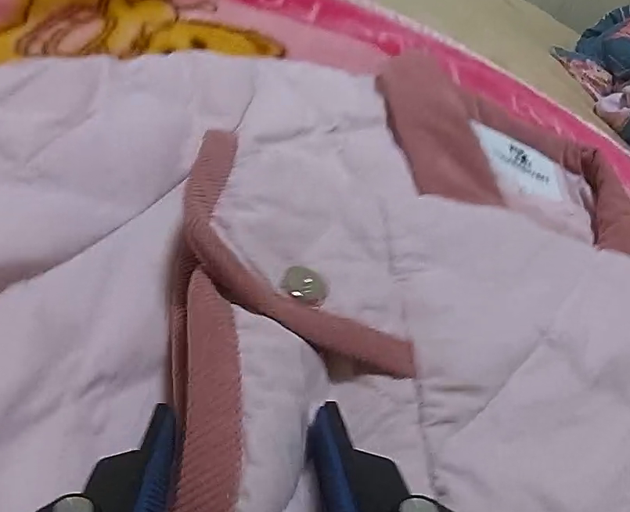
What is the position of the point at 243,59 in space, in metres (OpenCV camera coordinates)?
(-0.038, -0.113, 0.259)

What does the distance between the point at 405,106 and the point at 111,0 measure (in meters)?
0.24

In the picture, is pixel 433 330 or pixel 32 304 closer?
pixel 32 304

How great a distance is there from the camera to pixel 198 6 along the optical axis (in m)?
0.36

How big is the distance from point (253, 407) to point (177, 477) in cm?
2.4

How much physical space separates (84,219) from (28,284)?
0.03 metres

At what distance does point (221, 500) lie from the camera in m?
0.09

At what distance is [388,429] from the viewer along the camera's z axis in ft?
0.42

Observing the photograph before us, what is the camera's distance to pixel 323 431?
0.340 ft

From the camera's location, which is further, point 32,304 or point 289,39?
point 289,39

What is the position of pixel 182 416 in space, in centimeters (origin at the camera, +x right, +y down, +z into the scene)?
(-3.1, 3.8, 10.8)

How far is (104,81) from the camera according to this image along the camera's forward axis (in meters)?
0.20

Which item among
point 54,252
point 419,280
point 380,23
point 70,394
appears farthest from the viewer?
point 380,23

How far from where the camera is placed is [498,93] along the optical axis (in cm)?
46.2

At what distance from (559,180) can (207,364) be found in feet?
1.07

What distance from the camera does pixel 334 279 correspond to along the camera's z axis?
0.15 m

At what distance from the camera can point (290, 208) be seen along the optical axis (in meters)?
0.16
